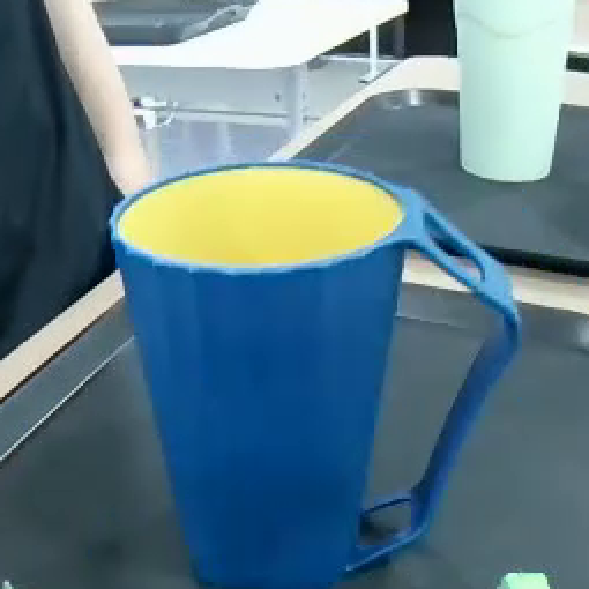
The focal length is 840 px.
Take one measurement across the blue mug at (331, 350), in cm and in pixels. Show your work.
Real size ≈ 12.7 cm
Endpoints: (287, 165), (382, 558)
Size in pixels = sqrt((382 - 287)^2 + (558 - 165)^2) = 404 px
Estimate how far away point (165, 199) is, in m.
0.238
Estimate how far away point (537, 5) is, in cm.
48.4
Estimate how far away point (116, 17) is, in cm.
117.0
